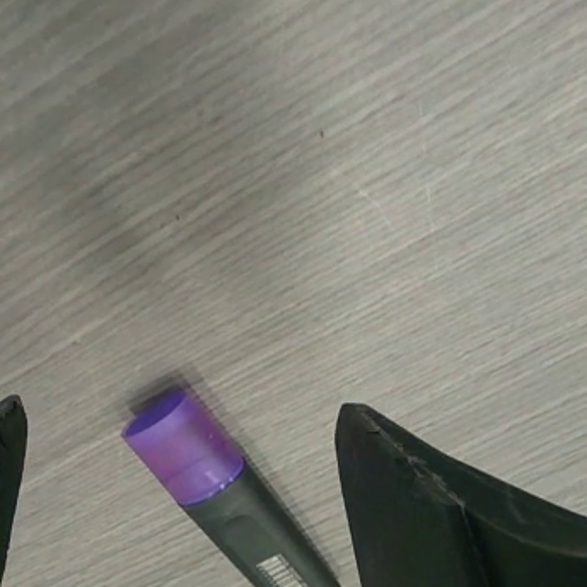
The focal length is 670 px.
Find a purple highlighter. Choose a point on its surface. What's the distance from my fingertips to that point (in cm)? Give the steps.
Where the fingertips would meet: at (187, 410), depth ≈ 14.9 cm
Purple highlighter: at (176, 435), depth ≈ 21.0 cm
Ahead = object depth − fingertip depth = 21.0 − 14.9 = 6.1 cm
Right of the fingertips ≈ -0.5 cm
Down from the fingertips ≈ 1.6 cm
Distance = √(ahead² + right² + down²) = √(6.1² + (-0.5)² + 1.6²) = 6.3 cm
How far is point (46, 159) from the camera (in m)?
0.193
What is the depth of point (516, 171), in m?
0.194
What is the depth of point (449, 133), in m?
0.190
